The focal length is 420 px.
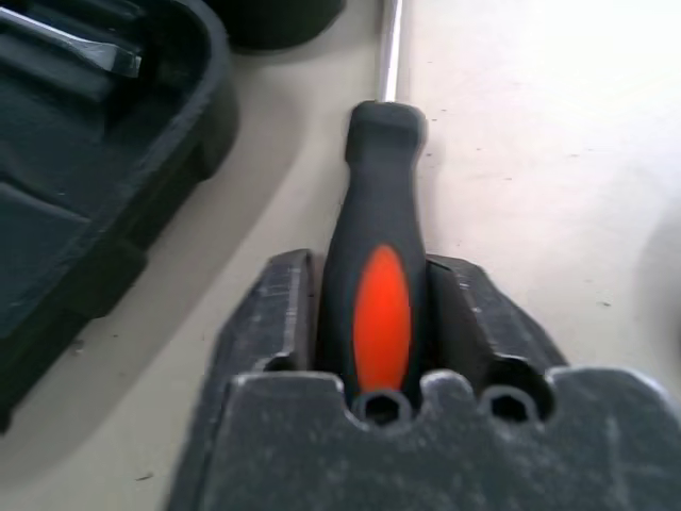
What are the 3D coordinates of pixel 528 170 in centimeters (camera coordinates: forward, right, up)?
(12.1, 5.5, 2.3)

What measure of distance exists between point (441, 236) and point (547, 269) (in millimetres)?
28

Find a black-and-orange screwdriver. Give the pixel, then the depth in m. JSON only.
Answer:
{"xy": [378, 256], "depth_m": 0.085}

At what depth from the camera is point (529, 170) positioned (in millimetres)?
121

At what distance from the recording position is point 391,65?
0.445 feet

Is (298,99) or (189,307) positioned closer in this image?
(189,307)

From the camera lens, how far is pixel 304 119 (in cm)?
12.8

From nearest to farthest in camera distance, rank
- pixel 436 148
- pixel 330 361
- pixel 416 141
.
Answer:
pixel 330 361
pixel 416 141
pixel 436 148

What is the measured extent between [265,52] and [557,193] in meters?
0.101

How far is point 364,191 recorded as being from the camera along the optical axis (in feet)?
0.311

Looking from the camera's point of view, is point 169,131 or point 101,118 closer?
point 169,131

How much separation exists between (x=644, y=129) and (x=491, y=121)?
1.80 inches

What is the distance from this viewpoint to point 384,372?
7.6 centimetres

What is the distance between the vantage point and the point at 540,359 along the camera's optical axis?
60 mm

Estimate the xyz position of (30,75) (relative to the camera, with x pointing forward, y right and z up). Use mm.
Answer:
(120, -88, 51)

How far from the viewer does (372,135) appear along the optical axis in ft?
0.332

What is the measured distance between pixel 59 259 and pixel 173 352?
3.3 cm

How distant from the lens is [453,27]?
0.474 feet
